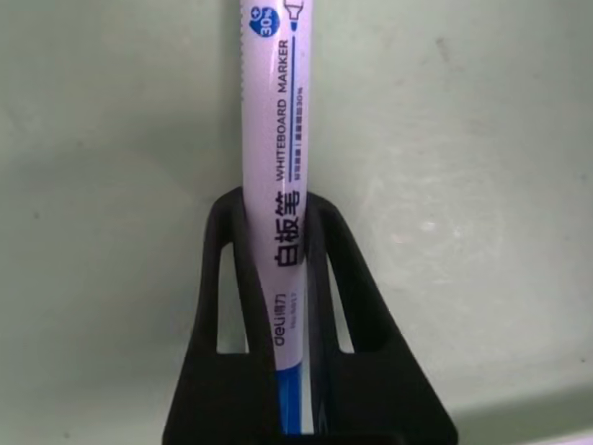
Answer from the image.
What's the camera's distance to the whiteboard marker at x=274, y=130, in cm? 9.7 centimeters
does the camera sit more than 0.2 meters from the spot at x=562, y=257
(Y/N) N
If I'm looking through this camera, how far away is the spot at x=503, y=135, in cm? 12.5 centimeters
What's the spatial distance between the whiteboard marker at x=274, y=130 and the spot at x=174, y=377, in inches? 3.1 inches
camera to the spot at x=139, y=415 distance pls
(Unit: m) 0.132 meters
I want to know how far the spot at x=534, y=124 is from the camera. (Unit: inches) 4.9 inches
